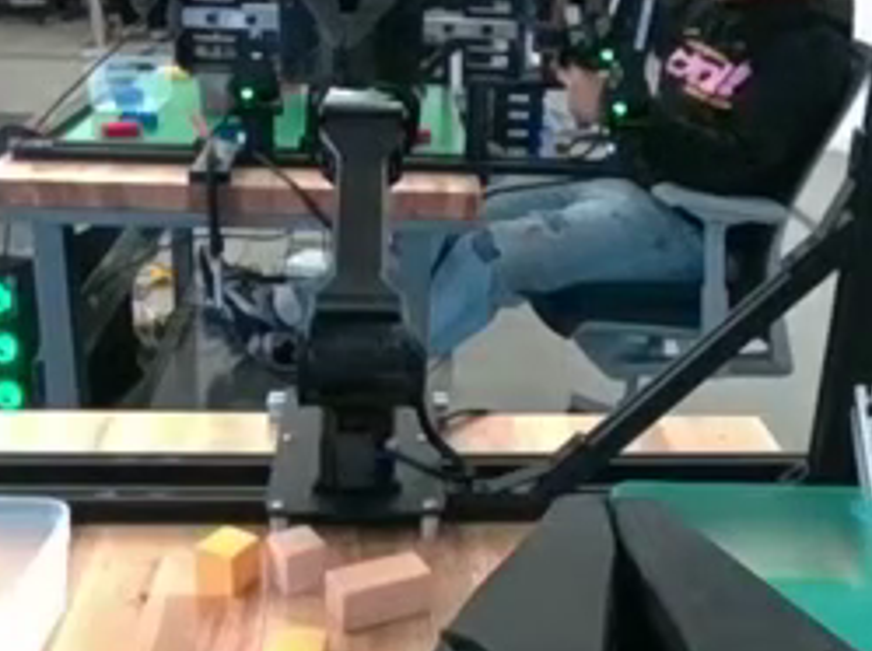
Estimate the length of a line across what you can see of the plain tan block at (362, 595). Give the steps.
True size: about 6.6 cm
Endpoints: (326, 605), (428, 579)
Apparent size = sqrt((428 - 326)^2 + (605 - 579)^2) = 105 px
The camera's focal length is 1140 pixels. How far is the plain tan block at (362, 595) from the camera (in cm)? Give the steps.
Depth = focal length * true size / apparent size = 1140 * 6.6 / 105 = 71.7 cm
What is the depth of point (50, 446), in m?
0.900
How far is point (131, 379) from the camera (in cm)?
257.6
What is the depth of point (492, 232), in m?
2.171
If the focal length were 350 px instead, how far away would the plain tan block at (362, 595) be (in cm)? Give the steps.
Depth = focal length * true size / apparent size = 350 * 6.6 / 105 = 22.0 cm
